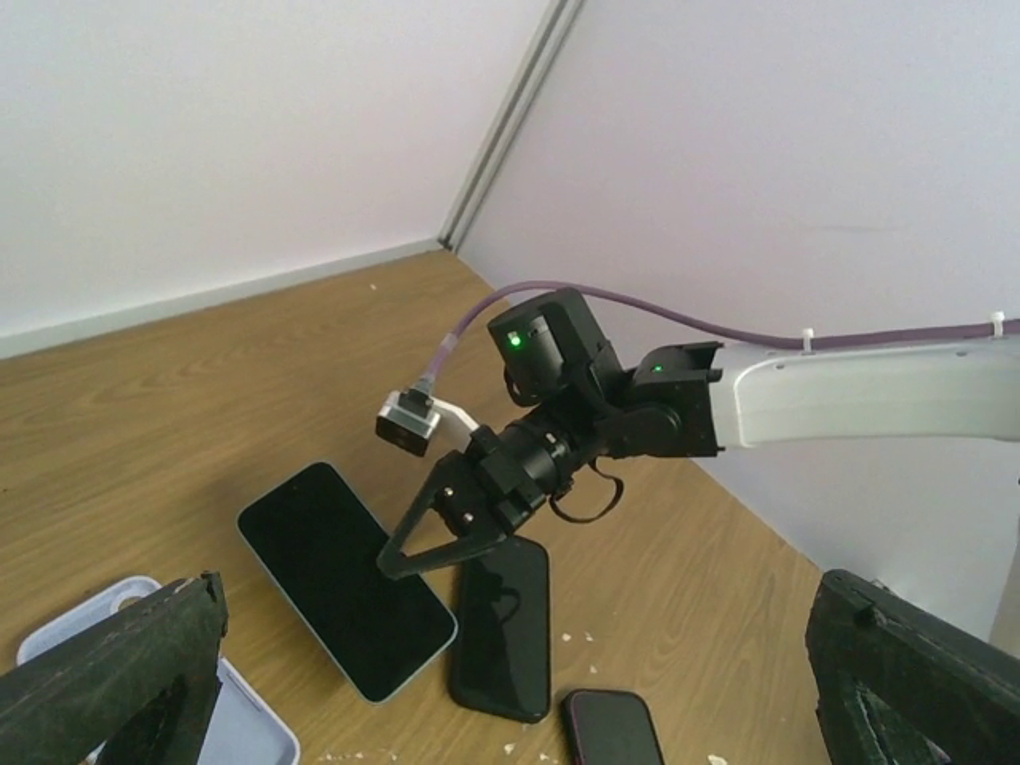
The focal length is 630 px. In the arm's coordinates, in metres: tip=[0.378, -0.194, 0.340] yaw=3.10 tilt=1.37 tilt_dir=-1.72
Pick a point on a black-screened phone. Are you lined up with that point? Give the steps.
Black-screened phone: at (611, 732)
Where the gripper would land if lowered straight down: below the image
Error right in the image: about 0.235 m
Error up in the image: about 0.144 m
Image right, in the arm's axes = (cos(yaw), sin(yaw)) = (cos(3.10), sin(3.10)) = (-0.999, 0.042)
Image up, in the arm's axes = (-sin(yaw), cos(yaw)) = (-0.042, -0.999)
Move = error right * image right + error up * image up = 0.235 * (-0.999, 0.042) + 0.144 * (-0.042, -0.999) = (-0.241, -0.134) m
Goal = tip + move = (0.378, -0.194) + (-0.241, -0.134) = (0.137, -0.328) m
Distance to move = sqrt((-0.241)^2 + (-0.134)^2) = 0.276 m
Lined up (within 0.02 m)? 0.276 >= 0.02, so no
